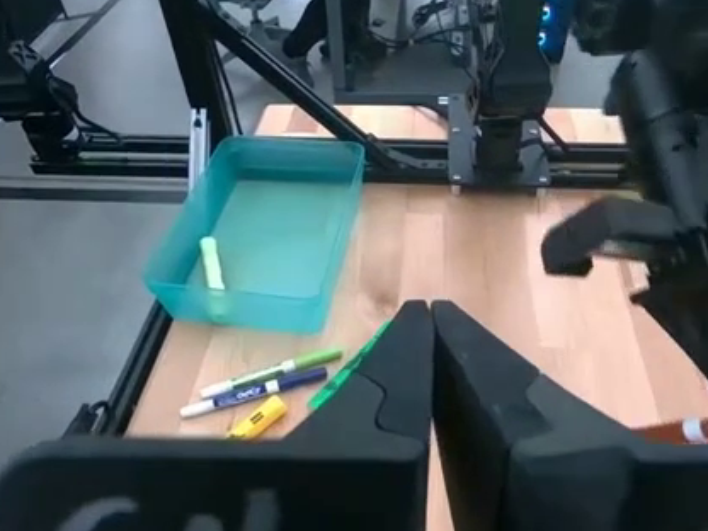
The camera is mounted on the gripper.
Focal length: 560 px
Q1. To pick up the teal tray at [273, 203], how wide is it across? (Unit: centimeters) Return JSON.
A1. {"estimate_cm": 19.7}

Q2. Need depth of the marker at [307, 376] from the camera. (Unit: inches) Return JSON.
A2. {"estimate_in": 20.4}

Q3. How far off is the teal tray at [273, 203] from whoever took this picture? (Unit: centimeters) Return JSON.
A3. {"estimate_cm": 71.1}

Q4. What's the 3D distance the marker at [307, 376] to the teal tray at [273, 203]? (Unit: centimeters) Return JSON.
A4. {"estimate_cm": 27.0}

